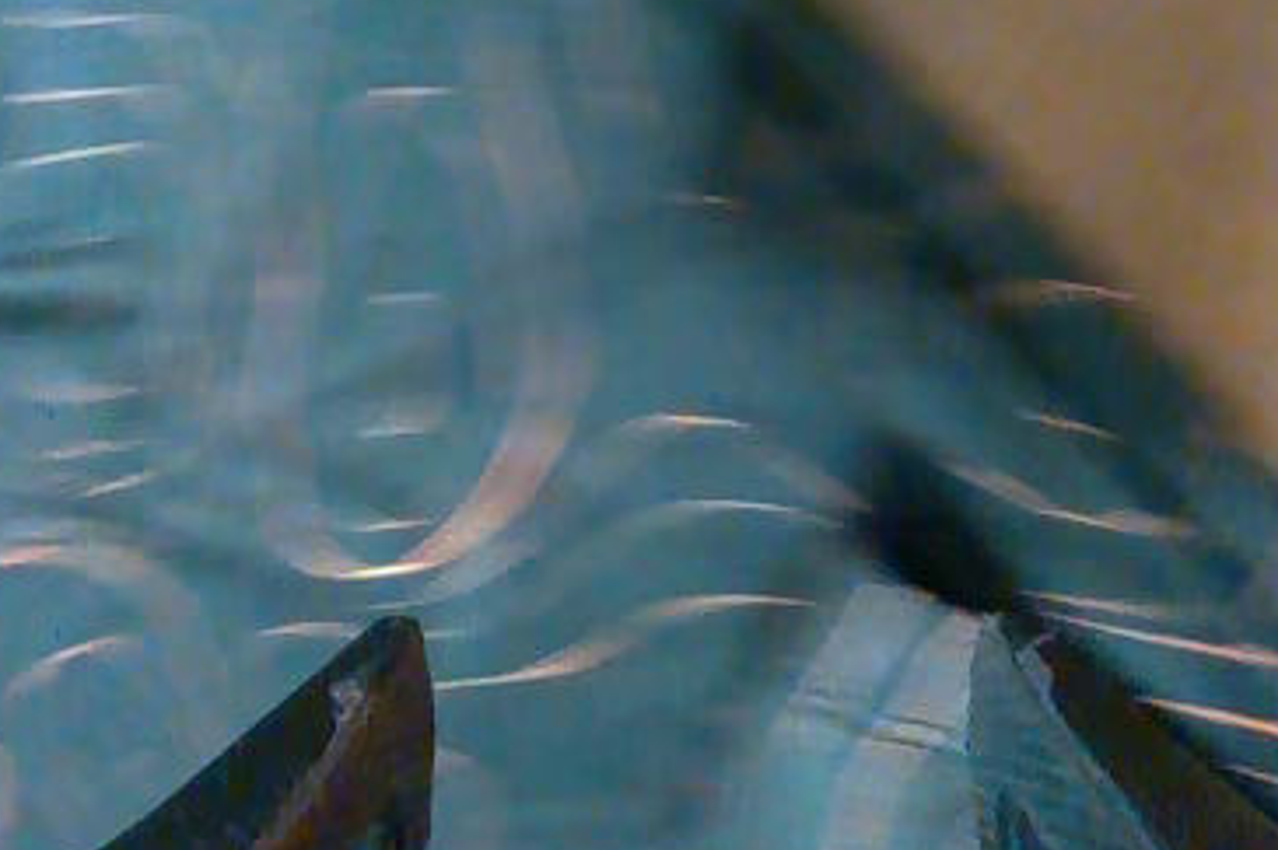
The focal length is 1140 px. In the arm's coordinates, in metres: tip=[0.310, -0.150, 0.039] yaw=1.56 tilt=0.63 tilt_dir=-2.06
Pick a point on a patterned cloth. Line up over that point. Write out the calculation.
Patterned cloth: at (428, 257)
Where the gripper would land: (931, 519)
Error right in the image ≈ -0.085 m
Error up in the image ≈ 0.027 m
Image right, in the arm's axes = (cos(yaw), sin(yaw)) = (cos(1.56), sin(1.56)) = (0.011, 1.000)
Image up, in the arm's axes = (-sin(yaw), cos(yaw)) = (-1.000, 0.011)
Move = error right × image right + error up × image up = -0.085 × (0.011, 1.000) + 0.027 × (-1.000, 0.011) = (-0.028, -0.085) m
Target = tip + move = (0.310, -0.150) + (-0.028, -0.085) = (0.282, -0.235) m
Length of the move = √((-0.028)² + (-0.085)²) = 0.089 m
Lined up to begin with (within 0.02 m)? 0.089 ≥ 0.02, so no
